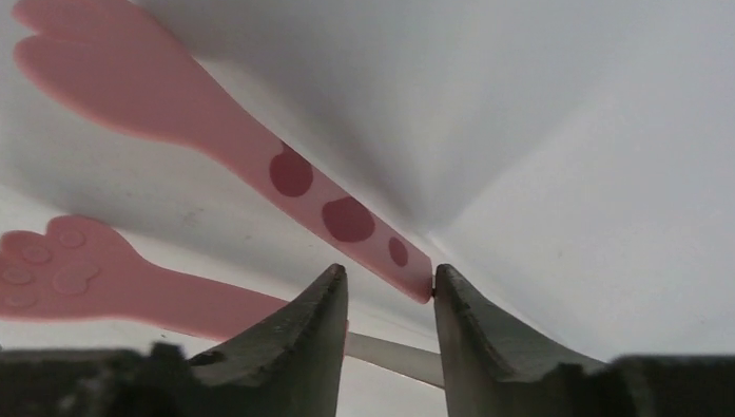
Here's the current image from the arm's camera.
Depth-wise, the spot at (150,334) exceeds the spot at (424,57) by 97 mm.
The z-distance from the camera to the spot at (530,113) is 129 mm.
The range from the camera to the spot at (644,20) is 111 mm.
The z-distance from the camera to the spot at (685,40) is 112 mm.
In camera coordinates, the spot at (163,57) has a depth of 121 mm.
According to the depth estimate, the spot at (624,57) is 116 mm from the camera.
